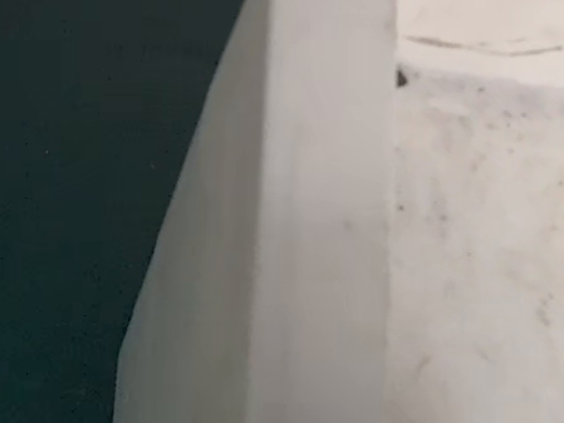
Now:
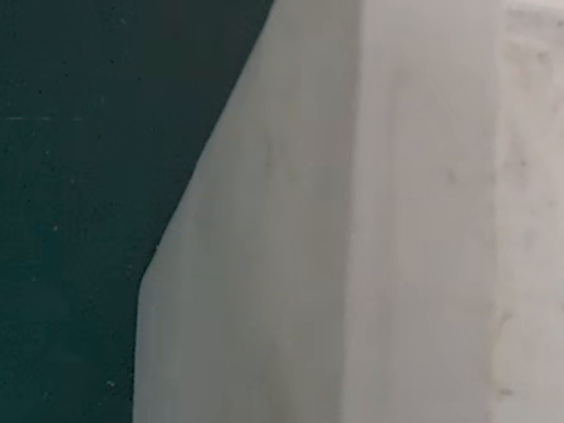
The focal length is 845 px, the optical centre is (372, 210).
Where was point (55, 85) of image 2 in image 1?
out of view
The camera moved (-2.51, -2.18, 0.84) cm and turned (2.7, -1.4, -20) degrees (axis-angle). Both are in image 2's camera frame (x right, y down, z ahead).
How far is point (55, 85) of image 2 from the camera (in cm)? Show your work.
In image 1: out of view, so can't triangulate
Estimated depth ≈ 33.5 cm
